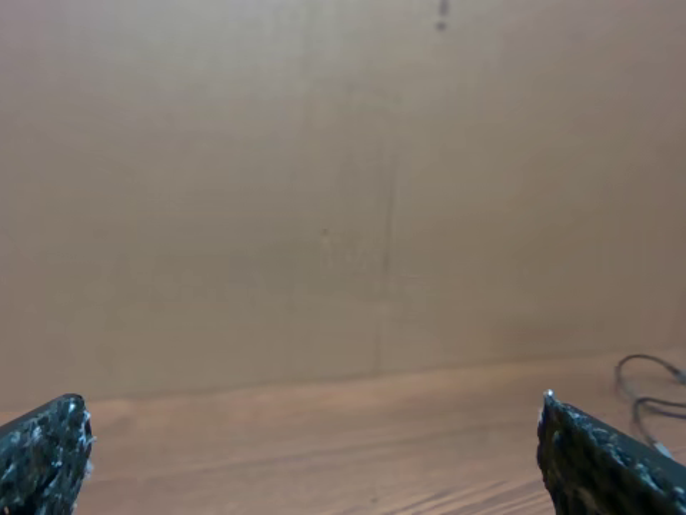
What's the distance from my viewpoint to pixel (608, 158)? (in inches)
Approximately 31.0 inches.
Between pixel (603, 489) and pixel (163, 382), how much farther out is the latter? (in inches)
Approximately 22.0 inches.
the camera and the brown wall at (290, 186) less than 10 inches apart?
No.
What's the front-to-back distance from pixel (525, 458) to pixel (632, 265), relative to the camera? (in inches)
Approximately 11.8 inches.
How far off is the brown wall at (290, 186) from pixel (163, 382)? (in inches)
Approximately 12.9 inches.
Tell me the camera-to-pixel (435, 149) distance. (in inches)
Approximately 27.1 inches.
